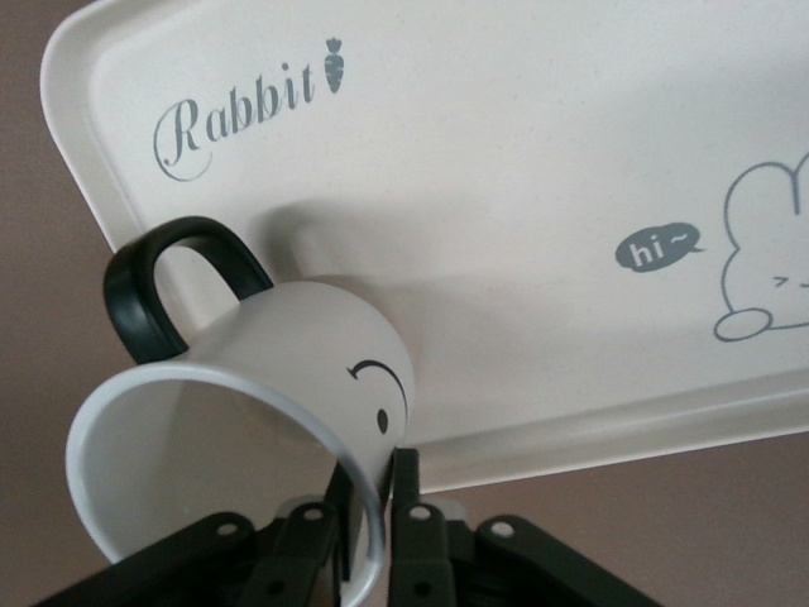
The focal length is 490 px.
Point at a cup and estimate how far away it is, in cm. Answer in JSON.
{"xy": [237, 420], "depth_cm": 21.0}
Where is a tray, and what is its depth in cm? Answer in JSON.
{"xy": [554, 186], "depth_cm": 17.2}
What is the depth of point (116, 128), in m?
0.19
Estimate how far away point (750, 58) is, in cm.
14.9
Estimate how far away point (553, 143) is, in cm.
16.7
